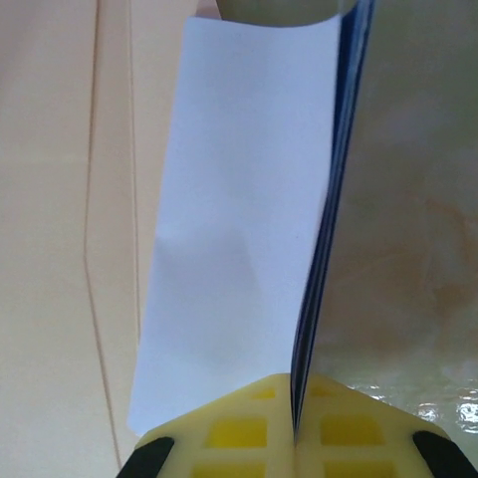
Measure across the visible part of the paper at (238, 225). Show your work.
Physical size ~ 4.7 cm
Opposite edges: (159, 214), (314, 236)
Size in the image = sqrt((314 - 159)**2 + (236 - 214)**2) = 157 px
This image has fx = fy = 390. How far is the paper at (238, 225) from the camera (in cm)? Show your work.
Distance from the camera = focal length * physical size / size in the image = 390 * 4.7 / 157 = 11.7 cm
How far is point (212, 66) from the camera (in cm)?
10.6
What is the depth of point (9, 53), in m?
0.120
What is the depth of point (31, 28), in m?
0.117
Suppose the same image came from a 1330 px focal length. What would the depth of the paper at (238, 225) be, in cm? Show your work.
Distance from the camera = focal length * physical size / size in the image = 1330 * 4.7 / 157 = 39.8 cm
